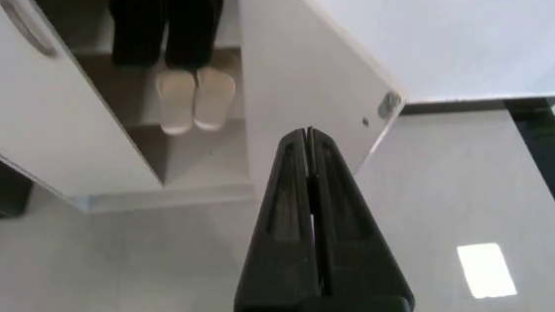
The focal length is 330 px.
<question>Which one is less deep in the scene, the dark baseboard seen at <553, 168> or the surface at <213, 154>?</question>
<answer>The surface at <213, 154></answer>
<question>How far back from the lens is the surface at <443, 289>? Roughly is fine. Spell it out.</question>
<answer>One hundred three centimetres</answer>
<question>From this vantage point, how far off is the surface at <208, 152>? Roughly is fine. Spell it out.</question>
<answer>One hundred one centimetres</answer>
<question>Guess how far the surface at <172, 219> is from the lens. Roughly is fine. Spell it out.</question>
<answer>One hundred four centimetres</answer>
<question>How far are the surface at <208, 152> and the dark baseboard seen at <553, 168> from each other? Roughly is fine. Spell it out.</question>
<answer>One hundred twenty-six centimetres</answer>
<question>distance from the surface at <442, 155> to the surface at <162, 210>? Roughly is fine. Spell it out.</question>
<answer>One hundred one centimetres</answer>
<question>how much deeper in the frame is the surface at <442, 155> than the surface at <475, 293>
Roughly is fine. Spell it out.</question>
<answer>Seventeen centimetres</answer>
<question>Depth estimate for the surface at <162, 210>, please. Roughly is fine. Spell it out.</question>
<answer>One hundred five centimetres</answer>
